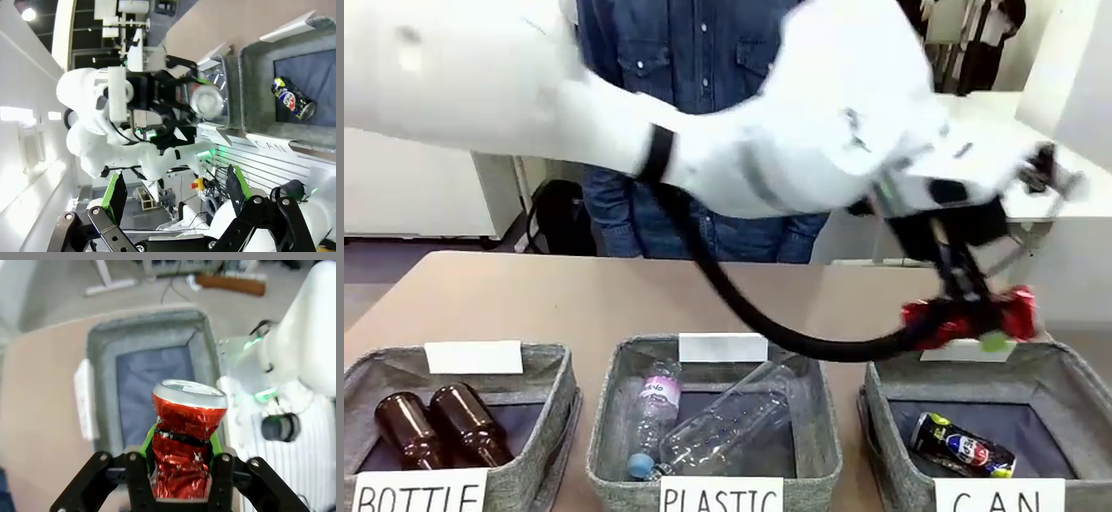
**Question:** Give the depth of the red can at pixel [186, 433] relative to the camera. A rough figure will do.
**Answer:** The depth is 11 centimetres.

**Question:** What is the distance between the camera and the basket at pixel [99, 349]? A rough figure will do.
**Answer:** 37 centimetres, roughly.

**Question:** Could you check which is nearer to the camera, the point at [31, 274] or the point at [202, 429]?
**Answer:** The point at [202, 429] is nearer.

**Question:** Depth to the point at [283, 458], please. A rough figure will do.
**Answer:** Somewhere near 49 centimetres.

